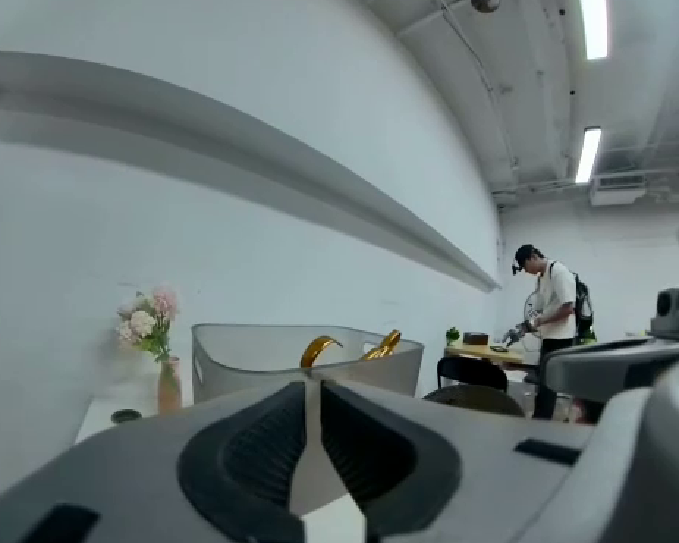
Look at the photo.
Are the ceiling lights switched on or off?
They are switched on.

Does the point at (512, 294) fall at a range of less than 780 centimetres from the camera?
Yes.

What is the distance between the camera and the container located at (255, 361)? Answer in a sentence.
In camera coordinates, the container located at (255, 361) has a depth of 40.5 centimetres.

Are the camera and the point at (365, 173) less than 30 centimetres apart?
No.

Could you tell me how far apart the container located at (255, 361) and the point at (160, 360) really are? Answer in a sentence.
The distance from the container located at (255, 361) to the point at (160, 360) is 19.6 centimetres.

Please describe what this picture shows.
A wide-angle view past a dark two-fingered gripper shows a white room with a grey bin holding shiny gold curved objects, a vase of flowers to its left, and a person in a cap standing at a table in the background.

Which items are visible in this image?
The image shows a gripper, a grey bin, gold curved objects, a vase of flowers, a person wearing a backpack, a table, a black chair, a small green plant and ceiling lights.

